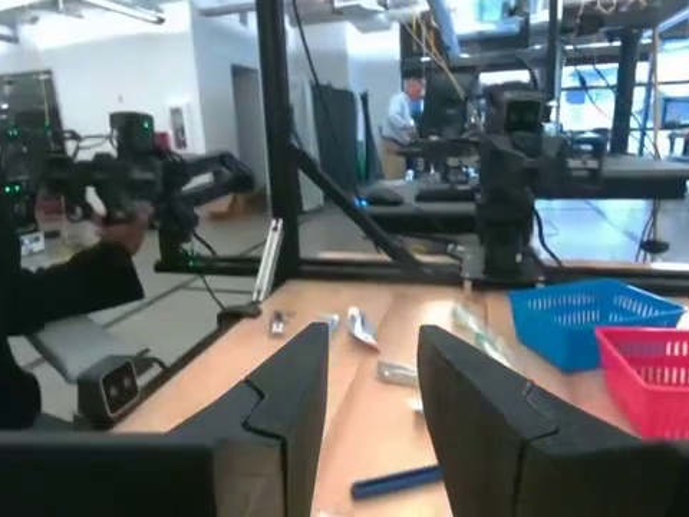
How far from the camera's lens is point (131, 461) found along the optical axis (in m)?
0.033

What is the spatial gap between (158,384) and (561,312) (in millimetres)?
478

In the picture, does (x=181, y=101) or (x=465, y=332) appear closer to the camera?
(x=465, y=332)

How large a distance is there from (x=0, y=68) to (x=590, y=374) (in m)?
5.223

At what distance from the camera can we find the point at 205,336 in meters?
0.610

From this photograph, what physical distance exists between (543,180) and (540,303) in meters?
0.148

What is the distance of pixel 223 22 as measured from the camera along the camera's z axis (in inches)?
180.72

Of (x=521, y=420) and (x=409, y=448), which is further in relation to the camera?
(x=409, y=448)

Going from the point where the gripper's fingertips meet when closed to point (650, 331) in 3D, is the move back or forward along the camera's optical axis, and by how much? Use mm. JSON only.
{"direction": "forward", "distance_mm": 338}

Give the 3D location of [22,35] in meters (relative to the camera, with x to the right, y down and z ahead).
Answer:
(-2.880, -1.994, 4.117)

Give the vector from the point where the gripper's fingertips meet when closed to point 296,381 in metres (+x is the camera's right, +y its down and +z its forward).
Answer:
(-0.017, 0.001, -0.035)

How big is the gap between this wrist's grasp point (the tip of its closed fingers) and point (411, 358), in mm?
439

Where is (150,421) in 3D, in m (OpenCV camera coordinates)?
(-0.180, 0.151, 0.429)

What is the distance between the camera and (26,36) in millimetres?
4126

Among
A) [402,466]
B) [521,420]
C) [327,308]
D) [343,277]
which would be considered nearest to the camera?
[521,420]

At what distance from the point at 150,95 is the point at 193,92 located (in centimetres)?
39.6

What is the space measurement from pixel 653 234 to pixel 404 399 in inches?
45.19

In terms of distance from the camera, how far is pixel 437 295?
72.8cm

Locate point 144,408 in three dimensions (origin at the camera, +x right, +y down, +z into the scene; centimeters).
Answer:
(-19.5, 14.6, 45.0)

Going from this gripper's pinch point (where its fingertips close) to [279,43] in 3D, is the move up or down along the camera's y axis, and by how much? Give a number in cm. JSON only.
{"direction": "up", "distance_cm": 35.3}

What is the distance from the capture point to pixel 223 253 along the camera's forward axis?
897 mm

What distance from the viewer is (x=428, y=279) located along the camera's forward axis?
0.770 meters

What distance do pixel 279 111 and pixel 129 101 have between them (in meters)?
4.246

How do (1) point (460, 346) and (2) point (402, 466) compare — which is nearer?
(1) point (460, 346)

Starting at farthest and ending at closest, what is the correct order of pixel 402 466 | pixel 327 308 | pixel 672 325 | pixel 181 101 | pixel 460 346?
pixel 181 101 > pixel 327 308 > pixel 672 325 > pixel 402 466 > pixel 460 346

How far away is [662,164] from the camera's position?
104.6 cm

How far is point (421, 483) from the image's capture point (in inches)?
13.88
